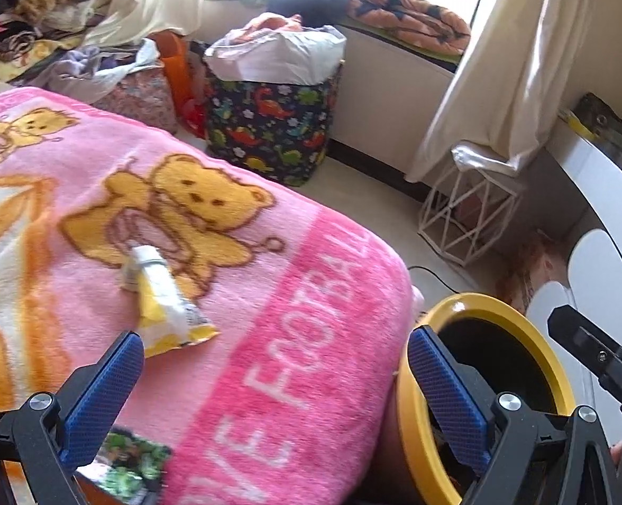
Relative to the camera, pixel [68, 281] sits at a depth of 22.1 centimeters.
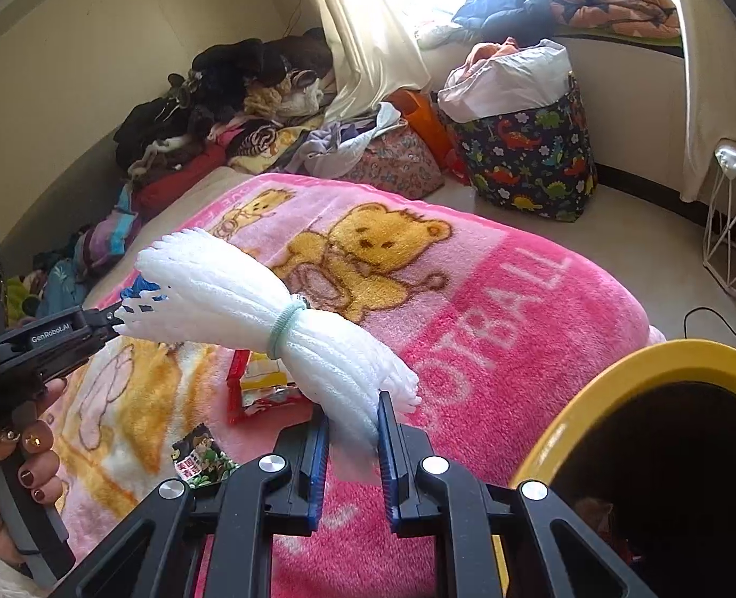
Relative to the camera, pixel [333, 73] sits at a depth of 143.9 centimeters.
